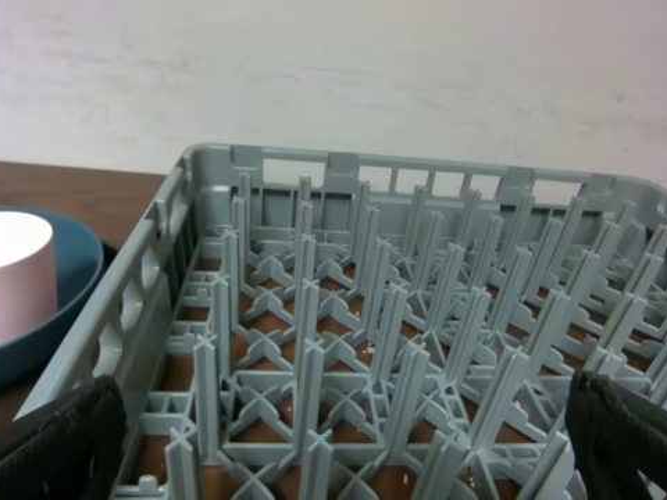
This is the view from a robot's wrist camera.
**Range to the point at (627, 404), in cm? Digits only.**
7.6

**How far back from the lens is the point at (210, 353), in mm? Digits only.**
216

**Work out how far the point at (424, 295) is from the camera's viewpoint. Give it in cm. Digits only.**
38.8

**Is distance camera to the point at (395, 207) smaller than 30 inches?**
Yes.

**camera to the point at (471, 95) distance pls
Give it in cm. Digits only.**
53.6

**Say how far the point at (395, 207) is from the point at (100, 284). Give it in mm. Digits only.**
287

